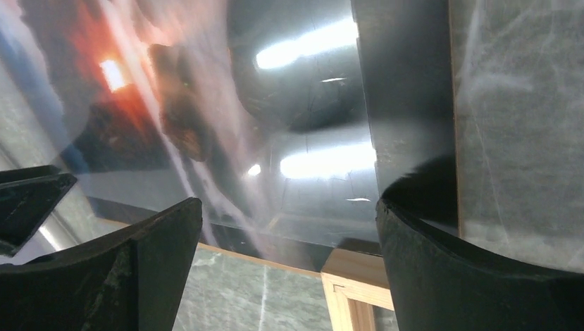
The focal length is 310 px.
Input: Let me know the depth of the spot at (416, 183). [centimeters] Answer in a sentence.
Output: From the viewpoint of this photo, the spot at (416, 183) is 13.7 cm away.
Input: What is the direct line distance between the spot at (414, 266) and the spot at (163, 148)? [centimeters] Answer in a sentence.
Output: Measured point to point, the spot at (414, 266) and the spot at (163, 148) are 19.3 cm apart.
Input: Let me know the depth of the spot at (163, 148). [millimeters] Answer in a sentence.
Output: Looking through the camera, the spot at (163, 148) is about 228 mm away.
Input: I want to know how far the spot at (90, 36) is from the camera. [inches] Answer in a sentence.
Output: From the lens, the spot at (90, 36) is about 8.2 in away.
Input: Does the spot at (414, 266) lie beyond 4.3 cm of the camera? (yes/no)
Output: Yes
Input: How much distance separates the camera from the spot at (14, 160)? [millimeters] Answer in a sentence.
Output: In camera coordinates, the spot at (14, 160) has a depth of 469 mm.
